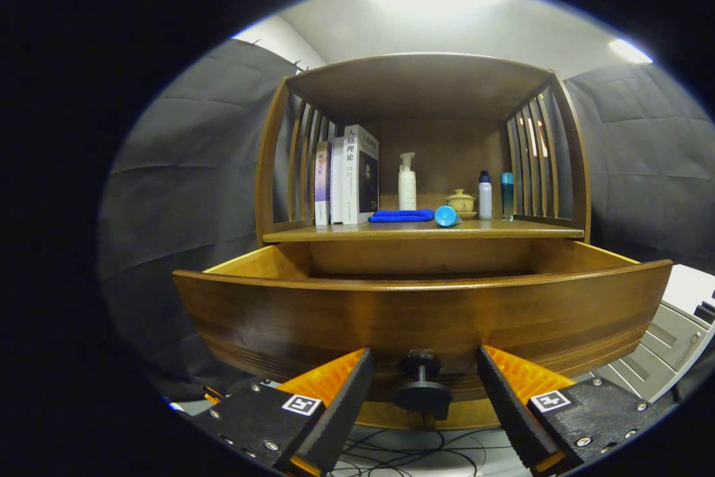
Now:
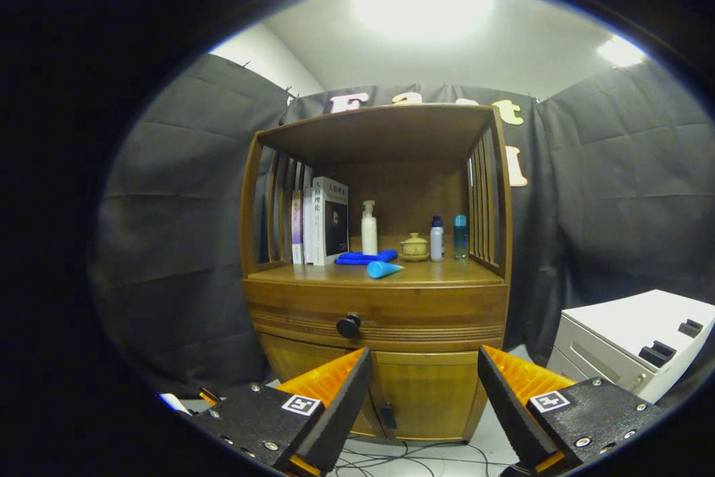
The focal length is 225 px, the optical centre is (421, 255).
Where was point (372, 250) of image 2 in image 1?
[412, 207]
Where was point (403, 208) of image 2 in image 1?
[442, 164]
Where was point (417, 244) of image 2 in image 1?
[465, 199]
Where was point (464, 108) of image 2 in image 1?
[525, 64]
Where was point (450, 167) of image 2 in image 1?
[490, 127]
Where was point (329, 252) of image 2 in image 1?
[361, 208]
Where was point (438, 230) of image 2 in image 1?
[487, 185]
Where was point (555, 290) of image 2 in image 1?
hidden
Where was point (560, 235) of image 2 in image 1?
hidden
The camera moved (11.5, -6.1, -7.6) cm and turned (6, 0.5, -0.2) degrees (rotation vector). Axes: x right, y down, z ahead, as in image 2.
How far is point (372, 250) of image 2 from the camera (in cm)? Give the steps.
In image 1: (412, 207)
Lens distortion: too large to triangulate
Depth by eye ≈ 64.8 cm
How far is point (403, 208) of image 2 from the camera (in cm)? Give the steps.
In image 1: (442, 164)
Lens distortion: too large to triangulate
Depth by eye ≈ 73.3 cm
